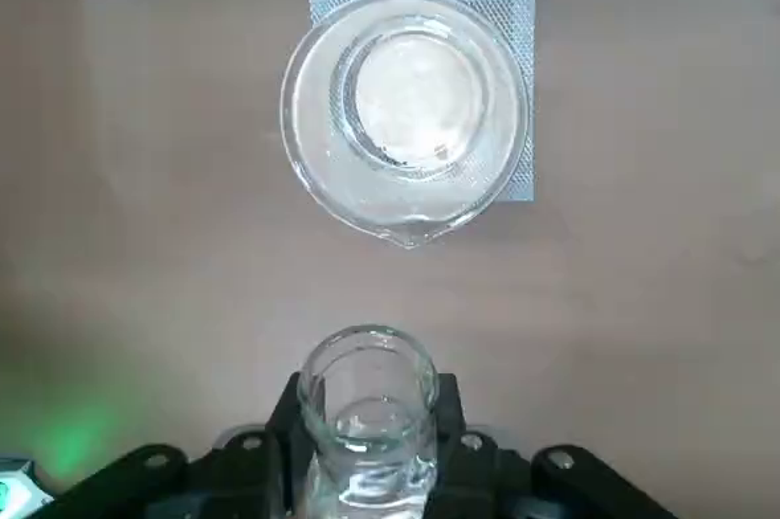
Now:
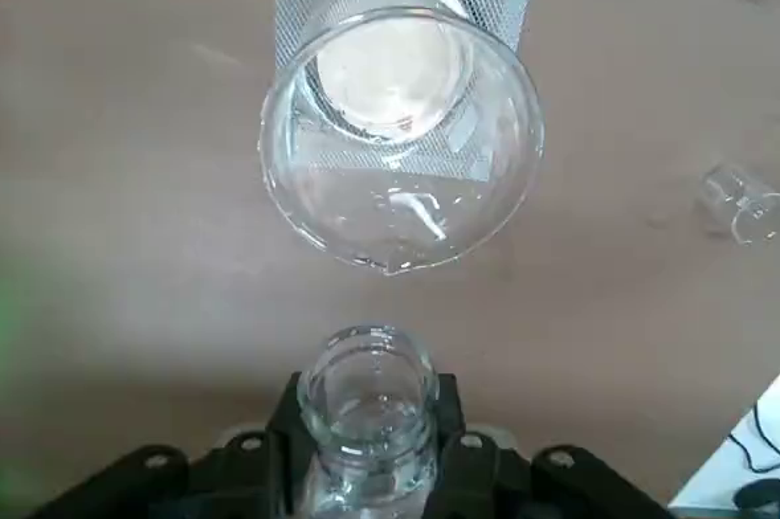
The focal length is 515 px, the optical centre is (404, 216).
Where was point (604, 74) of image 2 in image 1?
[651, 109]
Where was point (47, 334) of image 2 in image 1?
[152, 420]
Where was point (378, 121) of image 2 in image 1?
[417, 153]
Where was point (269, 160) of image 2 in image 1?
[291, 140]
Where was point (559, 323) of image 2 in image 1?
[665, 389]
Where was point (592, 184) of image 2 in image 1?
[666, 223]
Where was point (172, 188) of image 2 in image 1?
[257, 266]
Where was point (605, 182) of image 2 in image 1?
[680, 219]
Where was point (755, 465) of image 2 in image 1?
out of view
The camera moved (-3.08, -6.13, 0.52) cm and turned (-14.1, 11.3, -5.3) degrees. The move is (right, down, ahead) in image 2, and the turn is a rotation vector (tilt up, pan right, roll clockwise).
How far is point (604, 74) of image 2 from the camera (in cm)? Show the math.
In image 1: (651, 109)
Lens distortion: small
Without the rotation = (651, 109) rotated by (14.1, -11.3, 5.3) degrees = (563, 0)
Disparity in y = 0 - 74 = -74 px
Pixels from centre = 0 - 216 = -216 px
Depth = (focal length * move down - pixels from centre * move ahead) / disparity = (515 * (-6.13) - (-216) * 0.52) / (-74) = (-3156.95 - (-112.32)) / (-74) = -3044.63 / (-74) = 41.1 cm
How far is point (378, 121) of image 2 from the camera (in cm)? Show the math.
In image 1: (417, 153)
Lens distortion: small
Without the rotation = (417, 153) rotated by (14.1, -11.3, 5.3) degrees = (324, 12)
Disparity in y = 12 - 121 = -109 px
Pixels from centre = 12 - 216 = -204 px
Depth = (focal length * move down - pixels from centre * move ahead) / disparity = (515 * (-6.13) - (-204) * 0.52) / (-109) = (-3156.95 - (-106.08)) / (-109) = -3050.87 / (-109) = 28.0 cm
